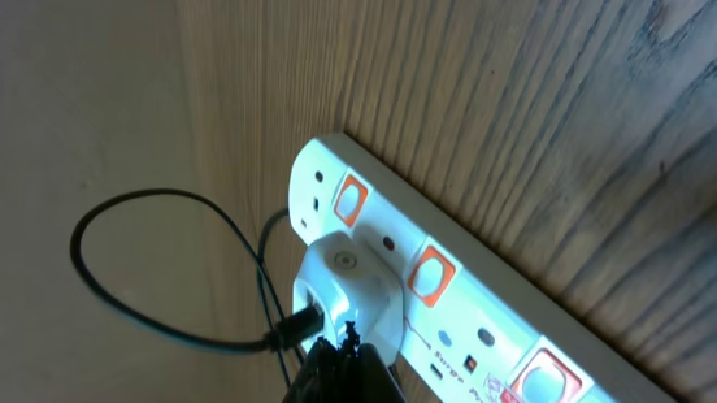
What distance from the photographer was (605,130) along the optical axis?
0.126 metres

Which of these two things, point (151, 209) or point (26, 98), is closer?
point (26, 98)

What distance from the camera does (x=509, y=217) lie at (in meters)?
0.161

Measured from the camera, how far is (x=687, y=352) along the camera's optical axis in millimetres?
124

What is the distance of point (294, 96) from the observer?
0.264 meters

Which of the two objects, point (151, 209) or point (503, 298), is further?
point (151, 209)

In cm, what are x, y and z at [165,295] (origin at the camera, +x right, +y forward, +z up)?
(-28.1, 60.5, -13.7)

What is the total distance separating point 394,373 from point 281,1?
234 millimetres

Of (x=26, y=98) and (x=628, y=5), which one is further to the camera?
(x=26, y=98)

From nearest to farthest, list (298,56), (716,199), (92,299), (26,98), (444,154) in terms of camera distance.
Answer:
(716,199)
(444,154)
(298,56)
(26,98)
(92,299)

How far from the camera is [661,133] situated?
0.375 feet

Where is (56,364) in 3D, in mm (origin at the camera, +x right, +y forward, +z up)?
(-416, 566, -225)

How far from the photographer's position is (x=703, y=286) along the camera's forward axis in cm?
11.6

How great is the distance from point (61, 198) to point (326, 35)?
37.1 cm

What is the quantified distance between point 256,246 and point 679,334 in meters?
0.339

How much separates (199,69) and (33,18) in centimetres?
12.8

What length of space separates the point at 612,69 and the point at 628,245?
5.3cm

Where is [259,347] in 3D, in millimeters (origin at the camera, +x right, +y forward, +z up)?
(-39, 163, -57)

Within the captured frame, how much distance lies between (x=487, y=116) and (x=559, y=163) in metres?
0.031

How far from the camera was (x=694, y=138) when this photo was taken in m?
0.109

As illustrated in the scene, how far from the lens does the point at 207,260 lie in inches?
22.92

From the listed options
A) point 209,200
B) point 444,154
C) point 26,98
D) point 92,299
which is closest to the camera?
point 444,154

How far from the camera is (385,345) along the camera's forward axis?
0.610ft
